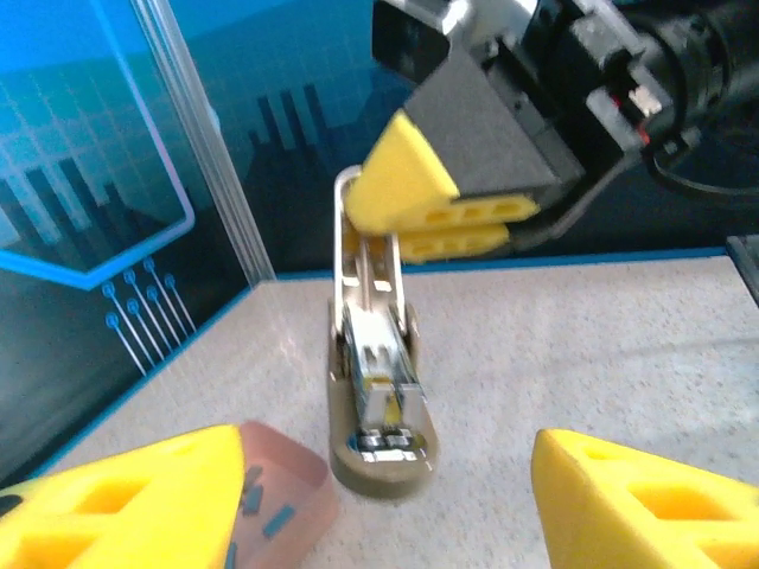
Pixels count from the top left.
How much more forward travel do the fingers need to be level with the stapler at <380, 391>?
26mm
